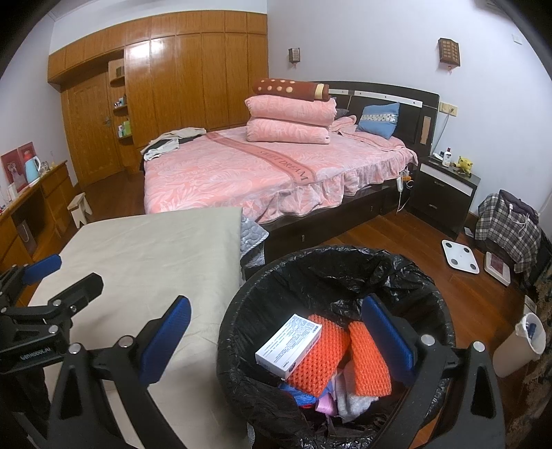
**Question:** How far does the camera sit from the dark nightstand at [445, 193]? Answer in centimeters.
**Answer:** About 115.9cm from the camera.

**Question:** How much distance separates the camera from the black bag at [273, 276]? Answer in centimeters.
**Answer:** Roughly 34.8cm from the viewpoint.

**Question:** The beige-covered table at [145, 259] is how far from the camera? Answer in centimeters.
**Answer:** About 39.5cm from the camera.

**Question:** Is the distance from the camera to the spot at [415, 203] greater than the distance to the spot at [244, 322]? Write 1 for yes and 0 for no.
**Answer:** 1

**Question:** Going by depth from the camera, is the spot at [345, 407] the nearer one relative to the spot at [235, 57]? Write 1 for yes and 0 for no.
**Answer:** 1

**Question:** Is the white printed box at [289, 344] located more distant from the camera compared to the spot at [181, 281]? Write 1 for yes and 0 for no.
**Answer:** 0

